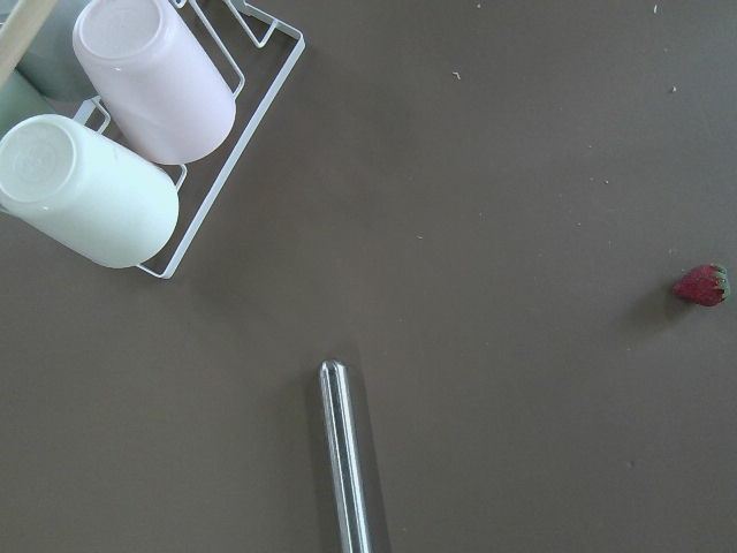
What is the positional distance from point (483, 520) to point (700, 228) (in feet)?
0.935

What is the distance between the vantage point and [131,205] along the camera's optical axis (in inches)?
12.18

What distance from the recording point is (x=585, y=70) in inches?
17.34

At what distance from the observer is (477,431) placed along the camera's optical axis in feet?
1.353

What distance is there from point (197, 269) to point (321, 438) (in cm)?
16.7

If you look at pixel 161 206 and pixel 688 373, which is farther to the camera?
pixel 688 373

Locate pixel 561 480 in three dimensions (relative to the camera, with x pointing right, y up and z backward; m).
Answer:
(0.146, -0.153, -0.406)

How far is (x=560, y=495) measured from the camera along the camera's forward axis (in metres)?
0.405

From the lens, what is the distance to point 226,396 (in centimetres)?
42.0

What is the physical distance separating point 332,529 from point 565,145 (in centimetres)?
35.3

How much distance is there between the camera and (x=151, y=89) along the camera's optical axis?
294 millimetres

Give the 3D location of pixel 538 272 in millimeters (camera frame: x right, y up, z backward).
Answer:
(134, 6, -424)

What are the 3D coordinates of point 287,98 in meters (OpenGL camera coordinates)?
(-0.068, 0.150, -0.445)

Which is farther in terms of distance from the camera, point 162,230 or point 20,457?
point 20,457

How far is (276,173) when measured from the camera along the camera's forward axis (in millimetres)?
438

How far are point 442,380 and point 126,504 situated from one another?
0.263 metres

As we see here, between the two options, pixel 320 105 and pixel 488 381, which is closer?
pixel 488 381

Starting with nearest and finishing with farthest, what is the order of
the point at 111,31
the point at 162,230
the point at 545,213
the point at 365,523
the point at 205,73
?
the point at 111,31, the point at 205,73, the point at 162,230, the point at 365,523, the point at 545,213

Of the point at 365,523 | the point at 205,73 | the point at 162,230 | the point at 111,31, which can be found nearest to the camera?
the point at 111,31

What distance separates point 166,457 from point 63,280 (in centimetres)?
16.6

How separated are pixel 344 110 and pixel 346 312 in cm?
16.7

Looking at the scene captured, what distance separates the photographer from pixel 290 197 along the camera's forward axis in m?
0.436

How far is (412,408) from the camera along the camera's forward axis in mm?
416
